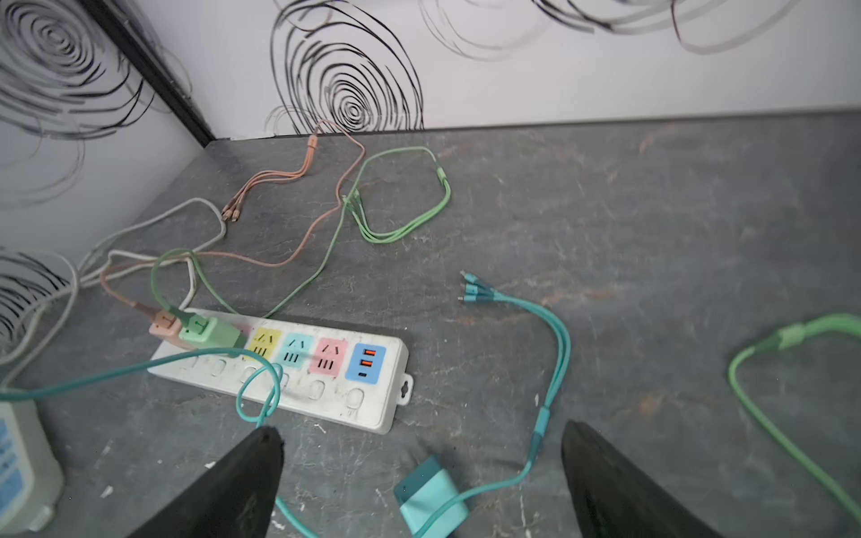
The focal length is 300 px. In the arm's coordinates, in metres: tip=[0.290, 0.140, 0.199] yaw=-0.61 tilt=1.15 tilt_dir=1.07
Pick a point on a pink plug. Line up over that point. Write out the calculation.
Pink plug: at (163, 324)
Going straight down, the gripper lands at: (477, 486)
Gap right in the picture ≈ -0.290 m
Gap up in the picture ≈ 0.130 m
Picture right, in the arm's axes = (cos(yaw), sin(yaw)) = (cos(-0.61), sin(-0.61)) = (0.820, -0.573)
Picture up, in the arm's axes = (-sin(yaw), cos(yaw)) = (0.573, 0.820)
Move = gap right × picture right + gap up × picture up = -0.290 × (0.820, -0.573) + 0.130 × (0.573, 0.820) = (-0.163, 0.273) m
Target = tip + move = (0.290, 0.140) + (-0.163, 0.273) = (0.127, 0.413) m
Length of the move = √((-0.163)² + 0.273²) = 0.318 m
Lined up before moving (within 0.02 m)? 0.318 ≥ 0.02, so no
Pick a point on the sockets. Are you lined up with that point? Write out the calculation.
Sockets: at (296, 351)
Going straight down, the gripper lands at: (477, 486)
Gap right in the picture ≈ -0.169 m
Gap up in the picture ≈ 0.113 m
Picture right, in the arm's axes = (cos(yaw), sin(yaw)) = (cos(-0.61), sin(-0.61)) = (0.820, -0.573)
Picture up, in the arm's axes = (-sin(yaw), cos(yaw)) = (0.573, 0.820)
Move = gap right × picture right + gap up × picture up = -0.169 × (0.820, -0.573) + 0.113 × (0.573, 0.820) = (-0.074, 0.189) m
Target = tip + move = (0.290, 0.140) + (-0.074, 0.189) = (0.216, 0.329) m
Length of the move = √((-0.074)² + 0.189²) = 0.203 m
Lined up (within 0.02 m)? 0.203 ≥ 0.02, so no
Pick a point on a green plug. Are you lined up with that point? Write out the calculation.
Green plug: at (210, 332)
Going straight down, the gripper lands at: (477, 486)
Gap right in the picture ≈ -0.239 m
Gap up in the picture ≈ 0.120 m
Picture right, in the arm's axes = (cos(yaw), sin(yaw)) = (cos(-0.61), sin(-0.61)) = (0.820, -0.573)
Picture up, in the arm's axes = (-sin(yaw), cos(yaw)) = (0.573, 0.820)
Move = gap right × picture right + gap up × picture up = -0.239 × (0.820, -0.573) + 0.120 × (0.573, 0.820) = (-0.127, 0.235) m
Target = tip + move = (0.290, 0.140) + (-0.127, 0.235) = (0.163, 0.375) m
Length of the move = √((-0.127)² + 0.235²) = 0.267 m
Lined up (within 0.02 m)? 0.267 ≥ 0.02, so no
